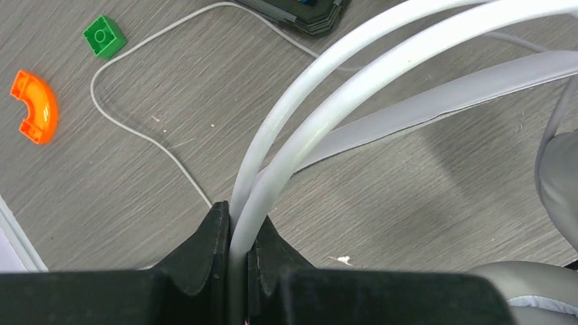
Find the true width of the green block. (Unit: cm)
3.7
